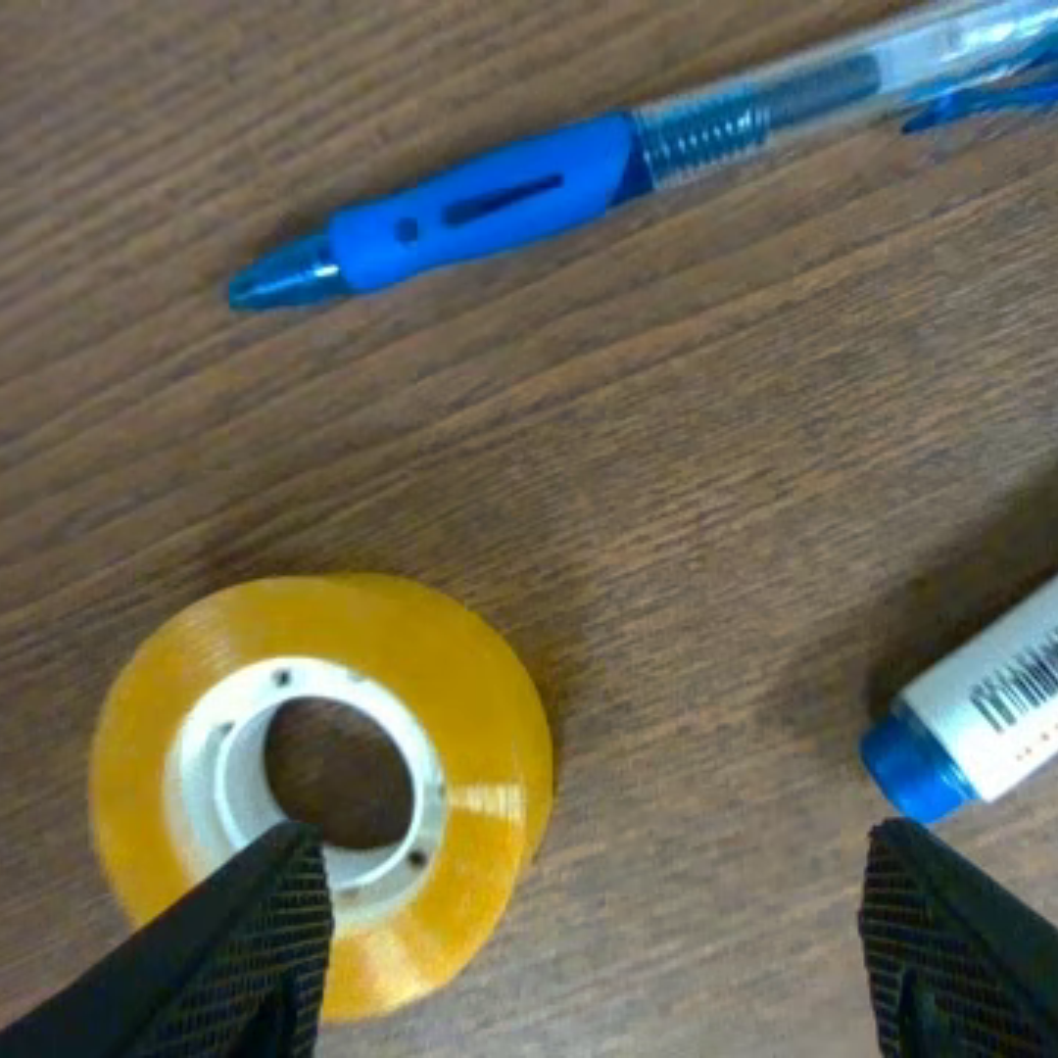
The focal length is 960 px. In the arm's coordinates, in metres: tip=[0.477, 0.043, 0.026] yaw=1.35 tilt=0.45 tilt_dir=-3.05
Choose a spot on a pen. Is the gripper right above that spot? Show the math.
Pen: pixel (968, 57)
Spot straight below the gripper: (639, 770)
Gap right in the image: about 0.040 m
Gap up in the image: about 0.091 m
Image right, in the arm's axes = (cos(yaw), sin(yaw)) = (cos(1.35), sin(1.35)) = (0.219, 0.976)
Image up, in the arm's axes = (-sin(yaw), cos(yaw)) = (-0.976, 0.219)
Move = gap right * image right + gap up * image up = 0.040 * (0.219, 0.976) + 0.091 * (-0.976, 0.219) = (-0.080, 0.059) m
Target = tip + move = (0.477, 0.043) + (-0.080, 0.059) = (0.397, 0.102) m
Length of the move = sqrt((-0.080)^2 + 0.059^2) = 0.099 m
Lined up (within 0.02 m)? 0.099 >= 0.02, so no
